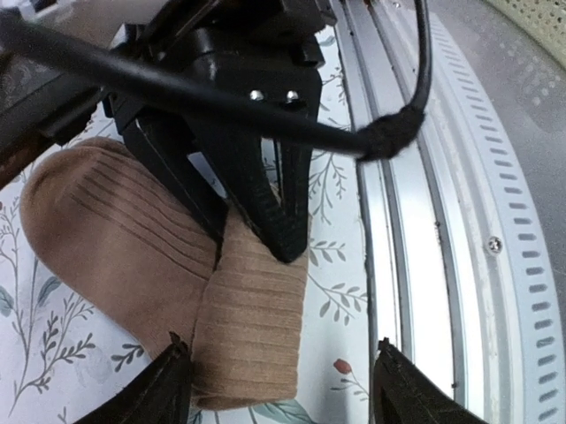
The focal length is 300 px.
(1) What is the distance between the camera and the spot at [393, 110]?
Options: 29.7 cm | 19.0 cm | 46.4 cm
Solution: 19.0 cm
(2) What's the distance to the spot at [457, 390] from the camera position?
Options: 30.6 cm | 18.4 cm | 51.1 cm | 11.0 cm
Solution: 11.0 cm
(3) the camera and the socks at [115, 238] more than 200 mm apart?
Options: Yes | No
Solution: No
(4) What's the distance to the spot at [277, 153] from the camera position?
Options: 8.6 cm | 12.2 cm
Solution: 12.2 cm
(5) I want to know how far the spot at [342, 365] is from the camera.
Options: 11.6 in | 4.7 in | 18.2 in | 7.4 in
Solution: 4.7 in
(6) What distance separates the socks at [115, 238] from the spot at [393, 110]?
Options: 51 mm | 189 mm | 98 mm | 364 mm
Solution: 189 mm
